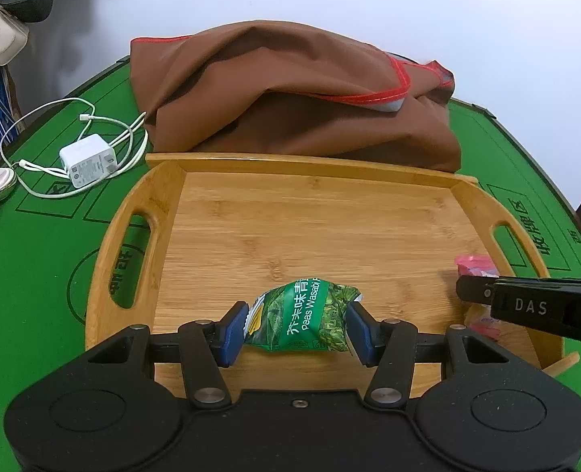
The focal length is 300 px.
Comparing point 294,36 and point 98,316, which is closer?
point 98,316

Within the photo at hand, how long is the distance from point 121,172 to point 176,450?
0.30 m

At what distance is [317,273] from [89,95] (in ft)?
1.78

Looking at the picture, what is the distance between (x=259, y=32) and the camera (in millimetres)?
251

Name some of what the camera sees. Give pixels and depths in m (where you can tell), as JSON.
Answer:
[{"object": "green pea packet", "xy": [306, 318], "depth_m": 0.143}, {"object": "white charger", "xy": [87, 161], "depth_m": 0.248}, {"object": "green tabletop", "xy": [32, 263]}, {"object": "brown bag", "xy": [285, 98], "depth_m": 0.257}, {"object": "wooden tray", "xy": [314, 163], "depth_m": 0.285}]

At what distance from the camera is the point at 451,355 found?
7.4 cm

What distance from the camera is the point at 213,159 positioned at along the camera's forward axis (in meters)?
0.27

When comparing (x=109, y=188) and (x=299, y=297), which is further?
(x=109, y=188)

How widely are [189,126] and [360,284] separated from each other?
20.5 cm

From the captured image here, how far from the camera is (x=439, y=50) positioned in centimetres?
57.7

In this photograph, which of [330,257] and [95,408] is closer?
[95,408]

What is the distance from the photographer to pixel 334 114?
0.27 m

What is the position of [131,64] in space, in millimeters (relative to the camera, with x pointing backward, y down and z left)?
(-473, -345, 323)

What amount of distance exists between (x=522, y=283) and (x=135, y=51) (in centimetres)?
68.9

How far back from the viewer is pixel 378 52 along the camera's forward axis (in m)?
0.33

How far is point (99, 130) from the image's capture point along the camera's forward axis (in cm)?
34.1

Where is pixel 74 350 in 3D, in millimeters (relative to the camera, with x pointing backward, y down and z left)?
(-155, 78, 149)

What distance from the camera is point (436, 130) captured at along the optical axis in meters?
0.28
